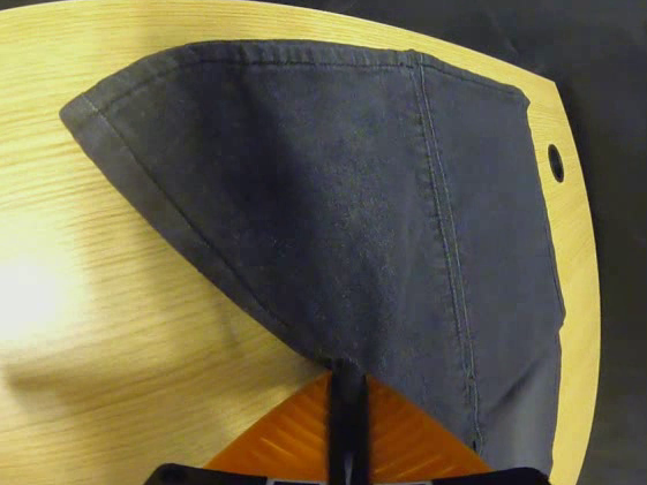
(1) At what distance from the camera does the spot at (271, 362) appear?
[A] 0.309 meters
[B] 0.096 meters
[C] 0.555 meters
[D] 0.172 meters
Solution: [D] 0.172 meters
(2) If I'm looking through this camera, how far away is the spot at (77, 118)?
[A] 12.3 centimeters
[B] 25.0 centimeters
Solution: [A] 12.3 centimeters
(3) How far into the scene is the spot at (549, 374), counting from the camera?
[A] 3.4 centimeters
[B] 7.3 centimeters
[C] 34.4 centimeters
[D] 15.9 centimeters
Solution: [C] 34.4 centimeters
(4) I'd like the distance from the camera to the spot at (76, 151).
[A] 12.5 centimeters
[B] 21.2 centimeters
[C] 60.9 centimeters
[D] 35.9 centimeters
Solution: [A] 12.5 centimeters
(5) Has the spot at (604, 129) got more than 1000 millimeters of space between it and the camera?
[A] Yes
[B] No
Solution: [B] No
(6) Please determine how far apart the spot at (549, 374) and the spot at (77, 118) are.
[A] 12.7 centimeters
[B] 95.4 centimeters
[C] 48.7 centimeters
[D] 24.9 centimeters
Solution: [C] 48.7 centimeters
